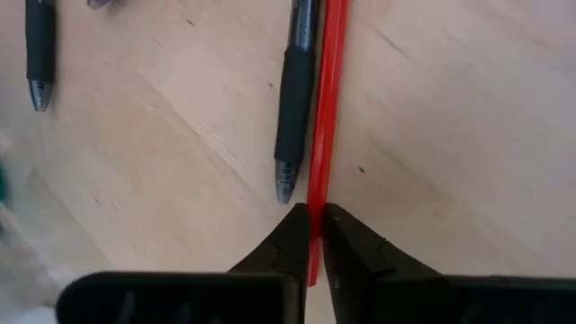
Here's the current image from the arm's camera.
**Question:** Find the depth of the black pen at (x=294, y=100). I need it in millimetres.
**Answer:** 91 mm

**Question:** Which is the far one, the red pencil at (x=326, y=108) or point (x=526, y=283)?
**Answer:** The red pencil at (x=326, y=108)

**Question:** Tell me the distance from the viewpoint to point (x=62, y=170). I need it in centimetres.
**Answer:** 13.1 cm

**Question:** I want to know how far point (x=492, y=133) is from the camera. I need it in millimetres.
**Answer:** 76 mm

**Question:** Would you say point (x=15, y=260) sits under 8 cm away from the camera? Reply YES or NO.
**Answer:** NO

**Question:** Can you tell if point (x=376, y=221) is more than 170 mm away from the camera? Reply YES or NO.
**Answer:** NO

